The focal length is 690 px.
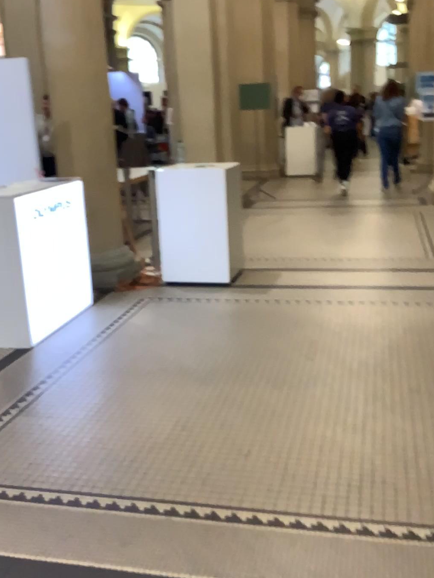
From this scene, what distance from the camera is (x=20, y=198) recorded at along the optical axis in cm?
441

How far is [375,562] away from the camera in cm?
232

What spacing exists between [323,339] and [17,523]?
2375 millimetres

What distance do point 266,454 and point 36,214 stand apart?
2.43 meters

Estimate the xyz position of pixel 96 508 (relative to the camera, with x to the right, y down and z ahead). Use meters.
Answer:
(-0.46, 0.84, 2.70)

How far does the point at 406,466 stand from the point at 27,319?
2.65m

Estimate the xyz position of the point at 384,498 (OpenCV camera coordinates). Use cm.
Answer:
(64, 80, 267)

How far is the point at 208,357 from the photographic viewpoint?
4.23 meters

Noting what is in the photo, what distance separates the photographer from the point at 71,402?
3.69 meters

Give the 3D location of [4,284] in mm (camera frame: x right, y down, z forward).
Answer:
(-1373, -27, 4452)

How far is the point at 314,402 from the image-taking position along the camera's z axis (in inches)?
139

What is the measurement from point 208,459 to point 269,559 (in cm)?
72

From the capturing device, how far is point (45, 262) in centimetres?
474

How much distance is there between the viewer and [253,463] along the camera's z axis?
298 cm

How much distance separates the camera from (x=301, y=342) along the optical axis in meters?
4.40

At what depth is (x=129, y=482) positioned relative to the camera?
2870 millimetres
